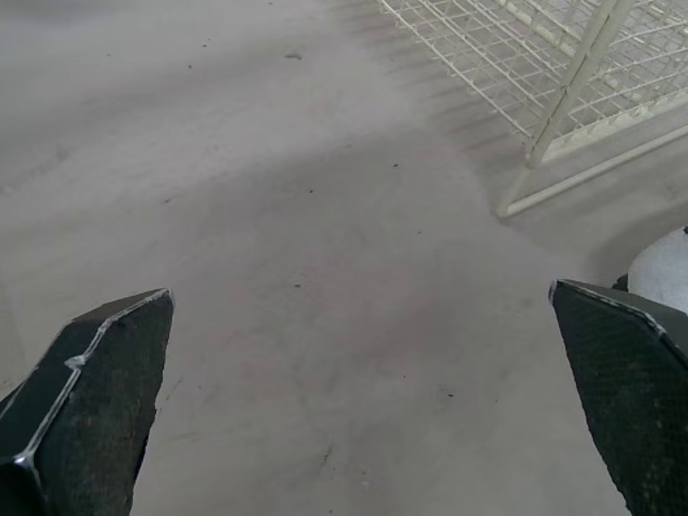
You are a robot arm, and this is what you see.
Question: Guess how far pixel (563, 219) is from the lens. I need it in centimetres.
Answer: 20.3cm

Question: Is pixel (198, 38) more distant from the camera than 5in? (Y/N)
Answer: Y

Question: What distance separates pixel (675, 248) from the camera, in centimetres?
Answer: 17.5cm

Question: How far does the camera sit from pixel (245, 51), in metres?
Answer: 0.247m

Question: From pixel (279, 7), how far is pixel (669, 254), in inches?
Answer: 8.7in

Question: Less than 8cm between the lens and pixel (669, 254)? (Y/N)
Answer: N

